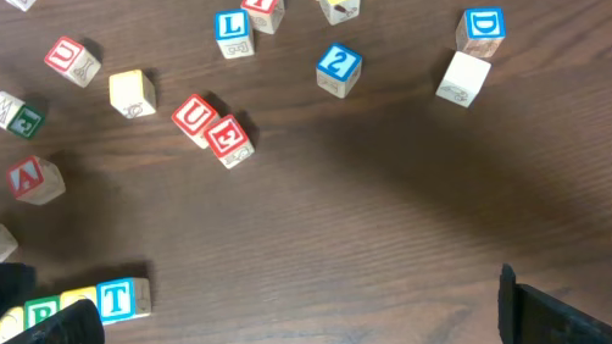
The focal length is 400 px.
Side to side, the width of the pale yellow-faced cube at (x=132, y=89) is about 1.6 in.
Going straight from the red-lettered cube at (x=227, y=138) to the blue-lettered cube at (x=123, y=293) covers 5.8 in.
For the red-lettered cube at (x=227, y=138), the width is 1.2 in.
